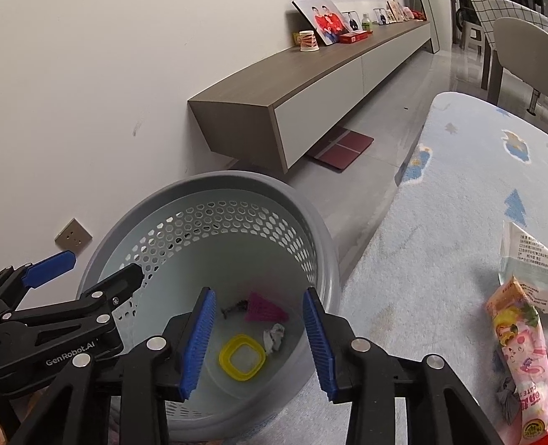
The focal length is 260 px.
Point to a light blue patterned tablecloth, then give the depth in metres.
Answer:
(465, 212), 0.200 metres

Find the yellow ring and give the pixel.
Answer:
(241, 357)

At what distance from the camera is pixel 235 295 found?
1.402 ft

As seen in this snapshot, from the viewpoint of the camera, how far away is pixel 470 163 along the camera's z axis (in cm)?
23.8

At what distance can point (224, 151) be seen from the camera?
0.774m

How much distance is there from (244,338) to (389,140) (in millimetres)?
971

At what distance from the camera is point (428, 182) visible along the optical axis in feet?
0.760

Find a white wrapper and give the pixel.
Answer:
(536, 261)

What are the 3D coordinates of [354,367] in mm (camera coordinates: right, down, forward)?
(25, 43, 66)

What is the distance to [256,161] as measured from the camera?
2.324 ft

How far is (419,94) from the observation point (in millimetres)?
1261

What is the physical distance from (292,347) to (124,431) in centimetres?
37.0

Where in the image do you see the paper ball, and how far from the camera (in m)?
(274,337), 0.389 m

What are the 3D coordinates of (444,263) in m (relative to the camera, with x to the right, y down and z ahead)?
(0.142, 0.031, 0.175)

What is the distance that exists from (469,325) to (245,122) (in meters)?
0.613

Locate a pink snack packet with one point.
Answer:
[523, 357]

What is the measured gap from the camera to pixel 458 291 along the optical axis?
0.158 metres

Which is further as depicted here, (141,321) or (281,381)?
(141,321)

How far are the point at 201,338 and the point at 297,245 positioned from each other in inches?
7.09

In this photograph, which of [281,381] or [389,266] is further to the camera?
[389,266]

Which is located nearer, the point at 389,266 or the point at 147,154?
the point at 389,266

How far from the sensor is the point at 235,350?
0.386m
